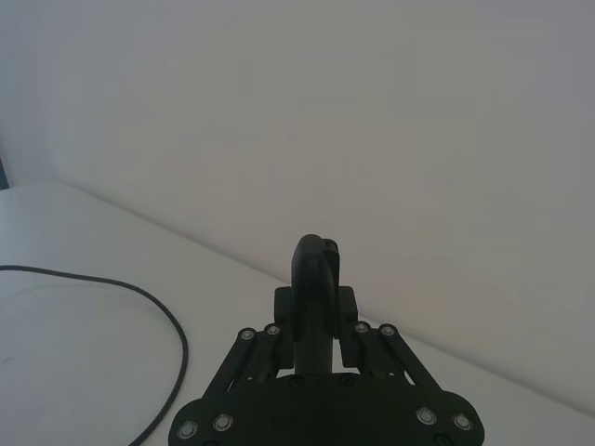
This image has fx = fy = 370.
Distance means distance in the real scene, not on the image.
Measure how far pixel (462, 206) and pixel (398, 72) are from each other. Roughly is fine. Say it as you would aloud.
twelve centimetres
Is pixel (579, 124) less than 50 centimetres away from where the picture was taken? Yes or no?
yes
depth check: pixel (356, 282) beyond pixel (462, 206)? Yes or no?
yes
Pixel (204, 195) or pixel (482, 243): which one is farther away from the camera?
pixel (204, 195)
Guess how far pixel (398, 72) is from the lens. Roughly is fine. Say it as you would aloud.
twenty-eight centimetres
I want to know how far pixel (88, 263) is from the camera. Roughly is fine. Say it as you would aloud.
forty-three centimetres
